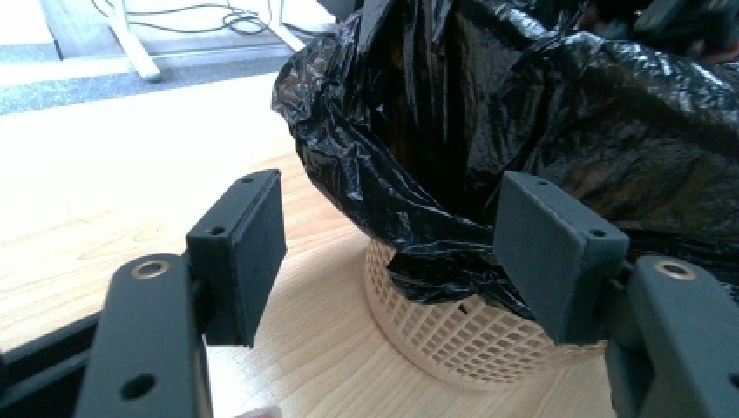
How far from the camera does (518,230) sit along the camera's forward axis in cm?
9.4

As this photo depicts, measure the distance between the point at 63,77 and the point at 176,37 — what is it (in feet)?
1.77

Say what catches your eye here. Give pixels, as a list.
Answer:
- beige mesh basket (454,335)

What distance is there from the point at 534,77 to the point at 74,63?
181.0cm

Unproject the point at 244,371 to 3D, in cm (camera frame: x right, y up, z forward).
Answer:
(-8.7, -11.4, 26.4)

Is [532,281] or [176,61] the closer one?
[532,281]

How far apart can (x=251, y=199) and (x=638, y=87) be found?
0.328 feet

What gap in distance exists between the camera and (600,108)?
100mm

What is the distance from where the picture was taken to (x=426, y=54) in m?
0.14

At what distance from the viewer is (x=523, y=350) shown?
224mm

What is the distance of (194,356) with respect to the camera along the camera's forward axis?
0.175 feet

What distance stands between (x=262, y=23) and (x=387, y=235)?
2.21m

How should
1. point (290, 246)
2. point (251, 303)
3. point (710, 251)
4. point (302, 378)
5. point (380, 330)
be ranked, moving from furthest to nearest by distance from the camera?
point (290, 246), point (380, 330), point (302, 378), point (710, 251), point (251, 303)

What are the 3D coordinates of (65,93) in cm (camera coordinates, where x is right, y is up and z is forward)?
(-104.5, 39.9, 128.9)

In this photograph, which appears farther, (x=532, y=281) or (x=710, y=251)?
(x=710, y=251)

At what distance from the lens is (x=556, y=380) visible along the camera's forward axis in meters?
0.32

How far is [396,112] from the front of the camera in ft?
0.51

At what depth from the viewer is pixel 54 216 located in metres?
0.31
